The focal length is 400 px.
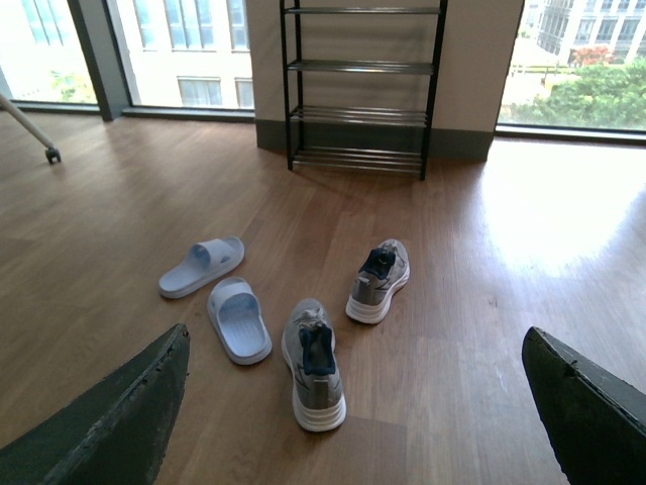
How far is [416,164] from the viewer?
157.1 cm

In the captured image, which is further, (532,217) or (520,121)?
(520,121)

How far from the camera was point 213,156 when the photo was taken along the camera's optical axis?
167.2 centimetres

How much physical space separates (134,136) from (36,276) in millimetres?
1120

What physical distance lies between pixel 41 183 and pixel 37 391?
1043 millimetres

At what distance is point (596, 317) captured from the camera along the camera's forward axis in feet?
2.73

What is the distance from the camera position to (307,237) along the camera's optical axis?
43.84 inches

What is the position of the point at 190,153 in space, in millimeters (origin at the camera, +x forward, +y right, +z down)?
(1698, -561, -398)

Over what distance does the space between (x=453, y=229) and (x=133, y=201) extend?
1.02 meters

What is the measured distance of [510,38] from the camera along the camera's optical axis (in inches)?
52.73

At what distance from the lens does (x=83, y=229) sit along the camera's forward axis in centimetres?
116.3

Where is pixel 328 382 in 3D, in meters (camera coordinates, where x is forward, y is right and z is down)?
(0.594, 0.008, 0.200)

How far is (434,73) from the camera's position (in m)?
1.35

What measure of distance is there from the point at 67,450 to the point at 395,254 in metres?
0.82

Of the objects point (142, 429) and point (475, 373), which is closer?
point (142, 429)

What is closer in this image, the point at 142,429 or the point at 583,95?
the point at 142,429

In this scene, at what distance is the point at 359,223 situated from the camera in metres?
1.19

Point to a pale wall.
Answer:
(474, 61)
